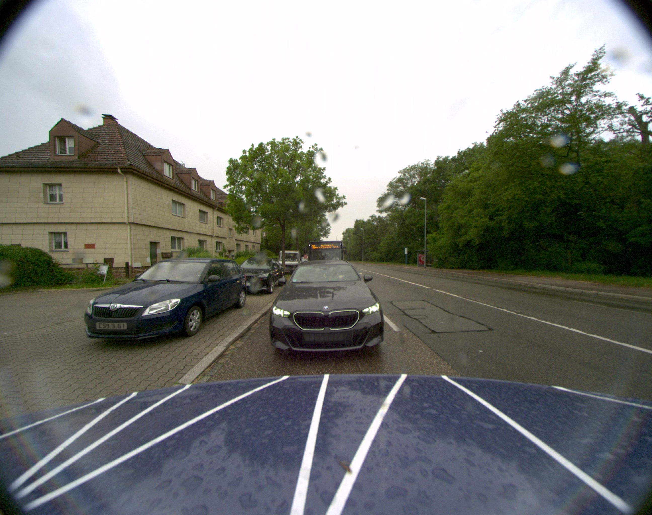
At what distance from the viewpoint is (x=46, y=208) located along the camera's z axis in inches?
493

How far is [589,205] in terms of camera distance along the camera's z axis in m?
13.5

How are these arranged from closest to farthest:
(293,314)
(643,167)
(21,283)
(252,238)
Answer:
(293,314), (21,283), (643,167), (252,238)

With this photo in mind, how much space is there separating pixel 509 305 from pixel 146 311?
9.36m

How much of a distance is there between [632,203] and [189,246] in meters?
29.1

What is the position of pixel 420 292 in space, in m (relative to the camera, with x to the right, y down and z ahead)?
(4.13, 1.44, 10.16)

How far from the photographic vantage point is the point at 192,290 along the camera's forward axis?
15.0ft

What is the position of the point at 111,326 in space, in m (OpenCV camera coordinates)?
(-3.23, 1.00, 3.43)

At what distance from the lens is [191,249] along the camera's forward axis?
16866 mm

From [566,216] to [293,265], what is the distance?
748 inches

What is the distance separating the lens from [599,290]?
417 inches

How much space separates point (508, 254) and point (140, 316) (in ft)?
87.9

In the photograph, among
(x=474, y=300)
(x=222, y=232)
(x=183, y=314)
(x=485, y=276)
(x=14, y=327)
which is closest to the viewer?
(x=183, y=314)

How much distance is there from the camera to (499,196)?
16.8m

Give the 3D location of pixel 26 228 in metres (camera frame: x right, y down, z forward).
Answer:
(-16.67, -1.72, 12.71)

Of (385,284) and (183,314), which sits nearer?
(183,314)

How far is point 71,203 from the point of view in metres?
12.6

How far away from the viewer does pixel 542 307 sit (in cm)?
725

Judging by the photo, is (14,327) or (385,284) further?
(385,284)

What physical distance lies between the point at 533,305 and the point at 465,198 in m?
21.5

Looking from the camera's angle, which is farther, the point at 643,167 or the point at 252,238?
the point at 252,238

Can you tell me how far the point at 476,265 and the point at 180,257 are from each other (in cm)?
2928

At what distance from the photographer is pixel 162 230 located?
608 inches
